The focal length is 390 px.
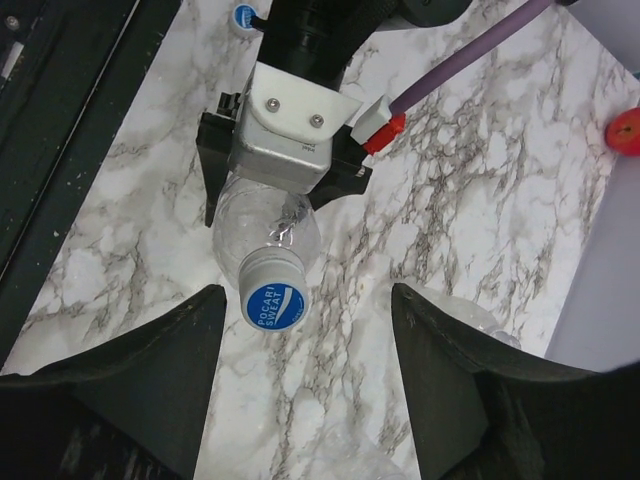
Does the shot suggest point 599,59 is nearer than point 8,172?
No

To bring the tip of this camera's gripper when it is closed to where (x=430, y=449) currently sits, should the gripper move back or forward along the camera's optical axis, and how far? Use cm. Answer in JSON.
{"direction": "back", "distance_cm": 5.3}

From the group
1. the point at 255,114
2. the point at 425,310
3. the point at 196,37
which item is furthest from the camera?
the point at 196,37

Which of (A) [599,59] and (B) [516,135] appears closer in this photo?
(B) [516,135]

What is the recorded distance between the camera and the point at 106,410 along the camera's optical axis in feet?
0.228

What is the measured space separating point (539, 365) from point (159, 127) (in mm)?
427

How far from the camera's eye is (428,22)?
17.9cm

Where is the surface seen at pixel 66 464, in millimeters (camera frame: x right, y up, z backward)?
(-41, -36, -63)

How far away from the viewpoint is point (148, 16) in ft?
1.328

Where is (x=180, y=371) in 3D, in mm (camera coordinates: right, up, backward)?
(-38, -34, -104)

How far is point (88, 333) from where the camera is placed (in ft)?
1.322

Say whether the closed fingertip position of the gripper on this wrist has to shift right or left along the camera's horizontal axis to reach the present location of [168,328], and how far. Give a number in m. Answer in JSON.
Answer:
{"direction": "left", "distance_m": 0.034}

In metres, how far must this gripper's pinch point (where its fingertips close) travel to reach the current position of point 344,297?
0.364

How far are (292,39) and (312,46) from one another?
0.012 metres

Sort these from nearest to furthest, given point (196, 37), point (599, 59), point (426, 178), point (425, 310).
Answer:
1. point (425, 310)
2. point (196, 37)
3. point (426, 178)
4. point (599, 59)

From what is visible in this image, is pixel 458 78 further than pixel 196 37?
Yes

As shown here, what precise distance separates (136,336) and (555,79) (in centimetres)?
72.2

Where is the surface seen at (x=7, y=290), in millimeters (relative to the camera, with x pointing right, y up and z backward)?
(-308, -47, -378)

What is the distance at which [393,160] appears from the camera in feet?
1.703

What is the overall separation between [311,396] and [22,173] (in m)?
0.401

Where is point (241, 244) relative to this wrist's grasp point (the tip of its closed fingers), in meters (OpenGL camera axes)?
(-0.034, 0.018, -0.044)

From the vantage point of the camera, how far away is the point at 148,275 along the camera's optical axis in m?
0.420

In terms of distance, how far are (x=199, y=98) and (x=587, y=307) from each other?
25.88 inches

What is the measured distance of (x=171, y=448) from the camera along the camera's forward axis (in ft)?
0.318

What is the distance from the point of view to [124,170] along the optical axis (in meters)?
0.404

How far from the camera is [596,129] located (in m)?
0.658

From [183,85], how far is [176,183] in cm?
10.5
